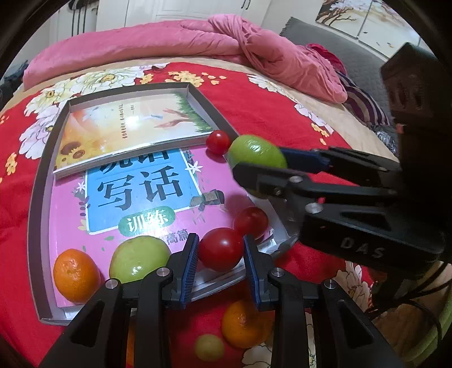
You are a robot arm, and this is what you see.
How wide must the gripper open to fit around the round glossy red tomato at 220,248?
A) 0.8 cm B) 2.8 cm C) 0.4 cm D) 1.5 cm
B)
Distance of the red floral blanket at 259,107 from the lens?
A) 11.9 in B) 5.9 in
A)
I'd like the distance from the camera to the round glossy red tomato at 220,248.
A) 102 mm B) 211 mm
A)
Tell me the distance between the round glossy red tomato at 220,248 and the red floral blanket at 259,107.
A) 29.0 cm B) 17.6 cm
A)
